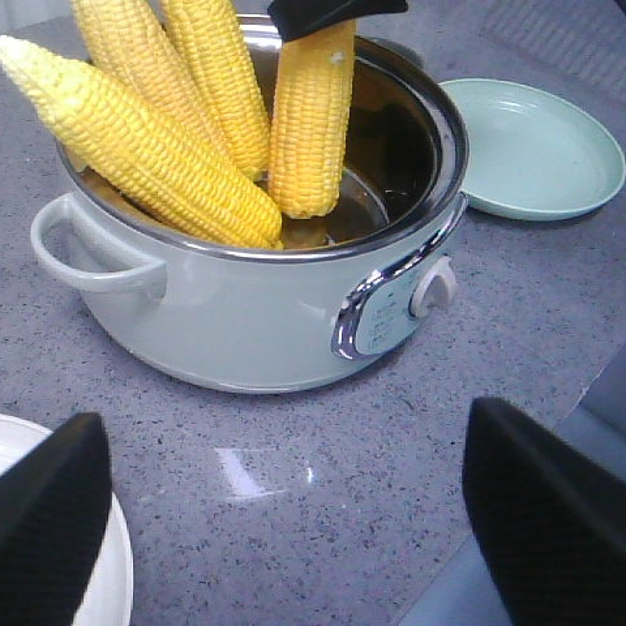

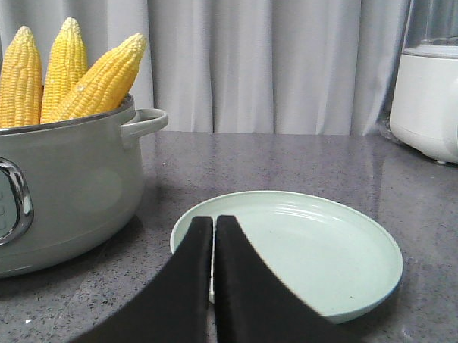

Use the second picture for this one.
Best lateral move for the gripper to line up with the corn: left.
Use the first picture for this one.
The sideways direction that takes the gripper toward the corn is left.
